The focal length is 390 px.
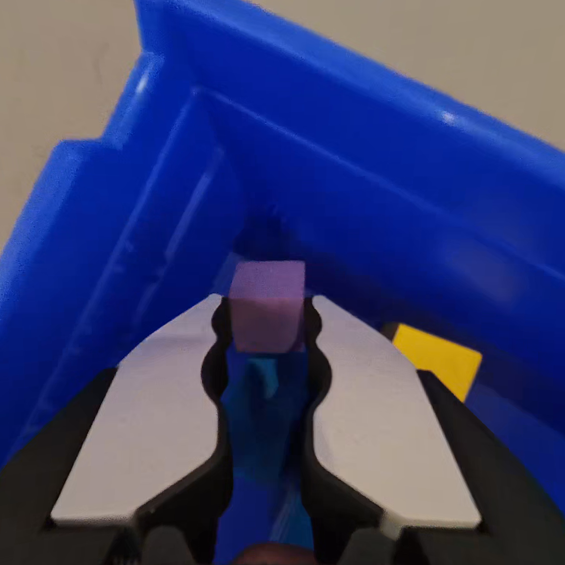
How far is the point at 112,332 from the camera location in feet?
0.36

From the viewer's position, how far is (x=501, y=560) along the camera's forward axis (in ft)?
0.17

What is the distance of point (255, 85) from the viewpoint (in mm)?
87

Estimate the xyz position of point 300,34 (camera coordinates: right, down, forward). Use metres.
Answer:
(0.003, -0.041, 0.074)

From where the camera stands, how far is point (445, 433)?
75mm

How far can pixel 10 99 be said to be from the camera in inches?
7.34

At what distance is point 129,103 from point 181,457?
71mm

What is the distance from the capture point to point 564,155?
7.0cm

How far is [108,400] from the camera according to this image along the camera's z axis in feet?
0.26

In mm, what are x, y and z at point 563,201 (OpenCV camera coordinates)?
(49, -13, 72)

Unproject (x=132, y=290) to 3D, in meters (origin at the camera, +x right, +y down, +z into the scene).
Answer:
(-0.044, 0.004, 0.111)

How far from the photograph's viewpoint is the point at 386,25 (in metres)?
0.18

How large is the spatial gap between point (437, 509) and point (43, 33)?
0.780 feet

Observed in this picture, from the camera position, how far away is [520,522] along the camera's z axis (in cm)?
5.9
